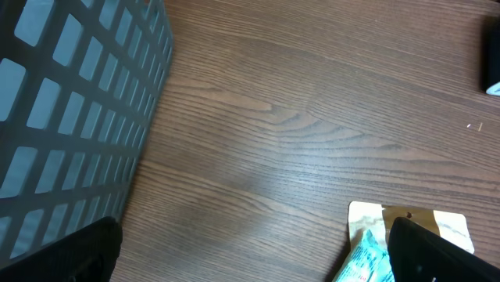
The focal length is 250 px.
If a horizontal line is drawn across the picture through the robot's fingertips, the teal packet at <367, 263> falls below it.
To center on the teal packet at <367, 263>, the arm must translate right.
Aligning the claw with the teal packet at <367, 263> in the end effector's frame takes 13.9 cm right and 18.7 cm down.
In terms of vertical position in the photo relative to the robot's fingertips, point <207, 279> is further down.
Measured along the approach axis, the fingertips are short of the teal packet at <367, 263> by 13.3 cm.
